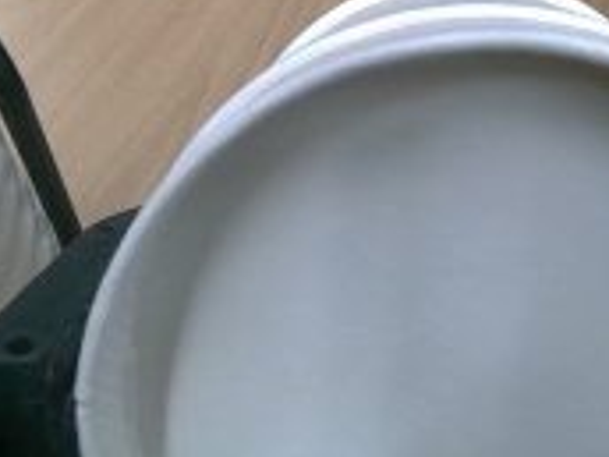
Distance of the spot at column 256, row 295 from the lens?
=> 7.4 centimeters.
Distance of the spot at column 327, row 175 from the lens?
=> 6.9 centimeters.
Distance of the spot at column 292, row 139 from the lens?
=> 6.8 centimeters.
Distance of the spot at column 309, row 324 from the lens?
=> 7.3 centimeters.
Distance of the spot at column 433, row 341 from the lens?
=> 7.2 centimeters.
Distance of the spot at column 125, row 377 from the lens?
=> 7.4 centimeters.
